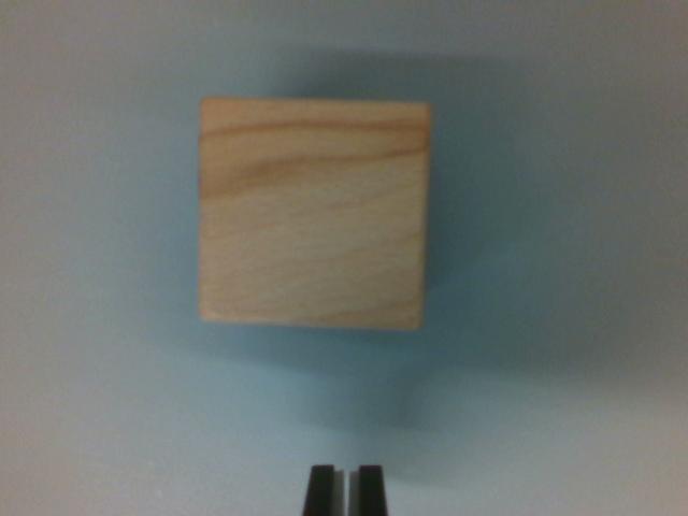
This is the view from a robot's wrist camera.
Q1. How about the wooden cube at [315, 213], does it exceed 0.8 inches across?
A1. Yes.

